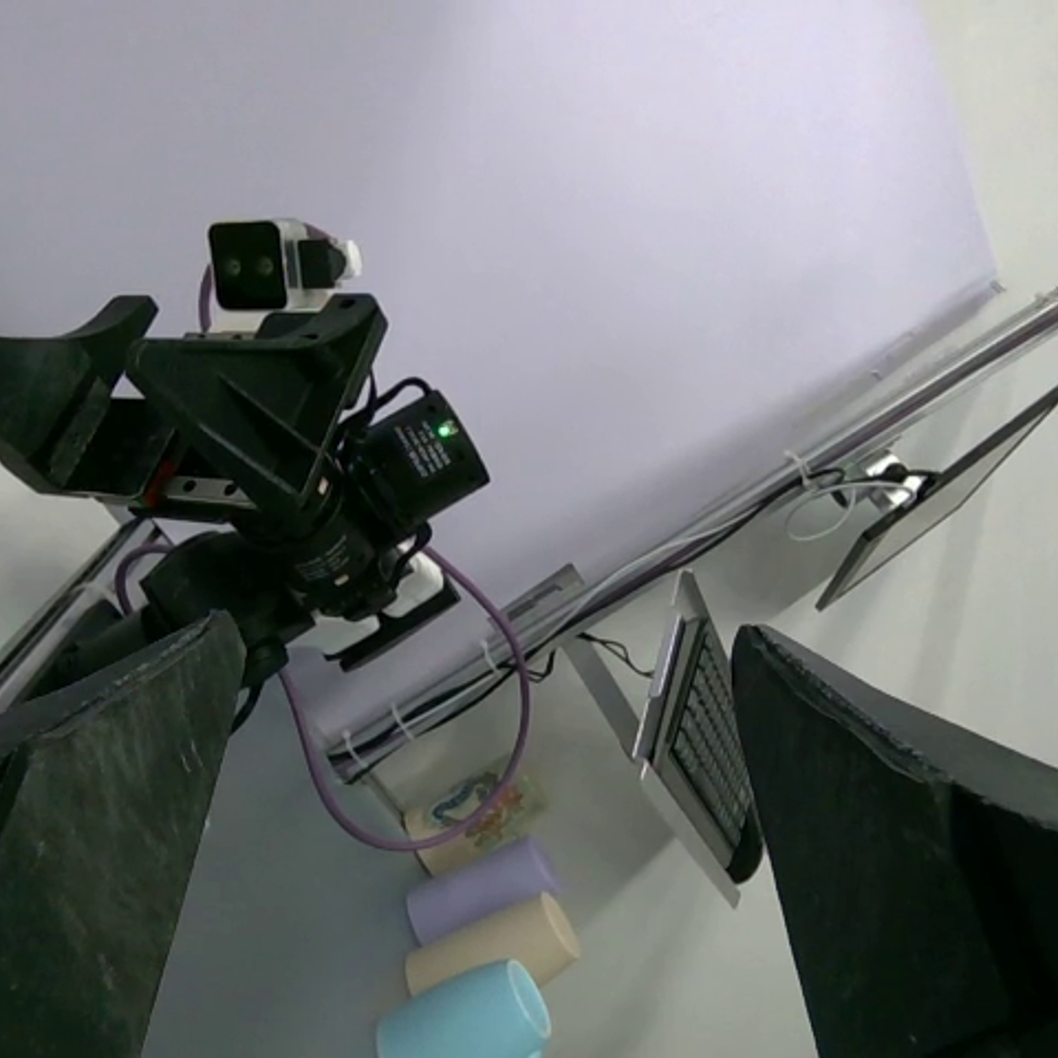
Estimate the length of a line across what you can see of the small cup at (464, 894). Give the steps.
Physical size ~ 14.0 cm
Endpoints: (408, 916), (550, 862)
Size in the image = sqrt((550 - 408)**2 + (916 - 862)**2) = 152 px
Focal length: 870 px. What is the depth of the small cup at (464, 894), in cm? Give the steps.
Distance from the camera = focal length * physical size / size in the image = 870 * 14.0 / 152 = 80.1 cm
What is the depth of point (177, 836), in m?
0.123
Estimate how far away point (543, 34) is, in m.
0.735
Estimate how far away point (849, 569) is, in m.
0.807
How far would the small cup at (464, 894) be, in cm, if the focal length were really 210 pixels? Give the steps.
Distance from the camera = focal length * physical size / size in the image = 210 * 14.0 / 152 = 19.3 cm
